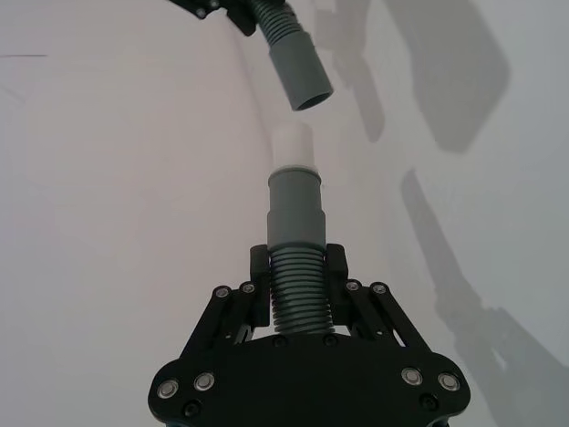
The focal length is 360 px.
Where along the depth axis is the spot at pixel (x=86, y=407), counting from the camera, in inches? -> about 16.0 in
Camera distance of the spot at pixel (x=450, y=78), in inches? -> about 5.9 in
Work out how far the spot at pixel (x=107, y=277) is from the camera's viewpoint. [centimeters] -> about 41.9 cm
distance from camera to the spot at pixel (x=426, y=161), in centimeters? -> about 17.0 cm
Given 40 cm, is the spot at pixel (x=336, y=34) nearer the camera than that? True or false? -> true
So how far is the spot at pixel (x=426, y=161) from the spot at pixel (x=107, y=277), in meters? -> about 0.385 m
